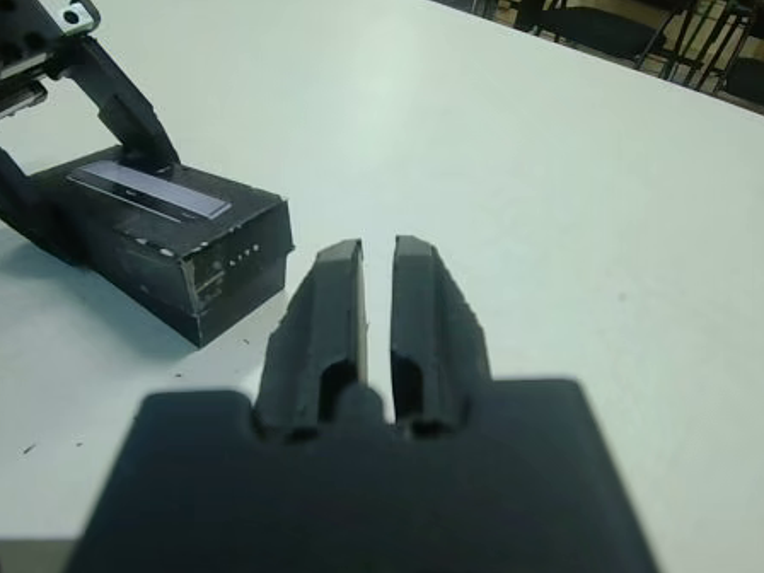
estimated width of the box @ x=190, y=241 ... 6cm
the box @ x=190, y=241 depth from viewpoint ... 18cm
